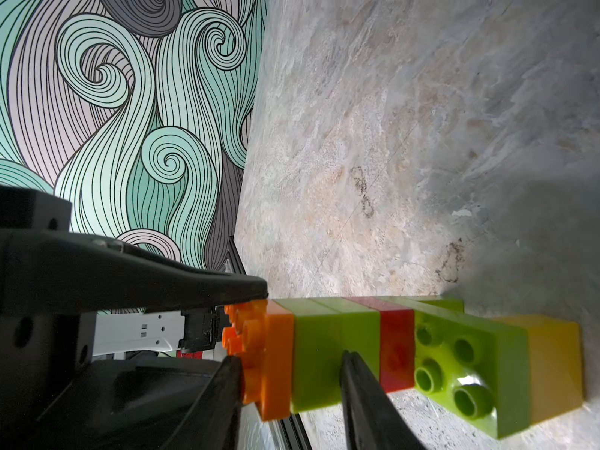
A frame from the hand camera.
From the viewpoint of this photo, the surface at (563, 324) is 10.5 centimetres away.
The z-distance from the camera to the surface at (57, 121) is 52.3 centimetres.
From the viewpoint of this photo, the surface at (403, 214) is 18.8 centimetres away.
